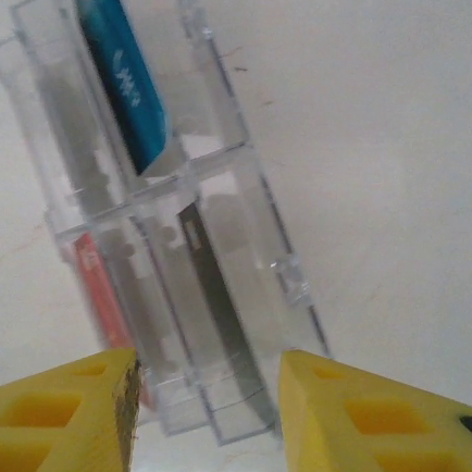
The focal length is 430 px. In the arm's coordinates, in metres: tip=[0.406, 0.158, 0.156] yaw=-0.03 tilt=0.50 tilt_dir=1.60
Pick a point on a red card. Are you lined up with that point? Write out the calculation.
Red card: at (102, 293)
Going straight down, the gripper lands at: (216, 287)
Error right in the image ≈ -0.059 m
Error up in the image ≈ -0.002 m
Image right, in the arm's axes = (cos(yaw), sin(yaw)) = (cos(-0.03), sin(-0.03)) = (1.000, -0.030)
Image up, in the arm's axes = (-sin(yaw), cos(yaw)) = (0.030, 1.000)
Move = error right × image right + error up × image up = -0.059 × (1.000, -0.030) + (-0.002) × (0.030, 1.000) = (-0.059, 0.000) m
Target = tip + move = (0.406, 0.158) + (-0.059, 0.000) = (0.347, 0.158) m
Length of the move = √((-0.059)² + 0.000²) = 0.059 m
Lined up (within 0.02 m)? 0.059 ≥ 0.02, so no
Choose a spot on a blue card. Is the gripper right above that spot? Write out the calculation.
Blue card: at (119, 64)
Going straight down, the gripper lands at: (216, 287)
Error right in the image ≈ -0.037 m
Error up in the image ≈ 0.093 m
Image right, in the arm's axes = (cos(yaw), sin(yaw)) = (cos(-0.03), sin(-0.03)) = (1.000, -0.030)
Image up, in the arm's axes = (-sin(yaw), cos(yaw)) = (0.030, 1.000)
Move = error right × image right + error up × image up = -0.037 × (1.000, -0.030) + 0.093 × (0.030, 1.000) = (-0.034, 0.094) m
Target = tip + move = (0.406, 0.158) + (-0.034, 0.094) = (0.372, 0.252) m
Length of the move = √((-0.034)² + 0.094²) = 0.100 m
Lined up (within 0.02 m)? 0.100 ≥ 0.02, so no
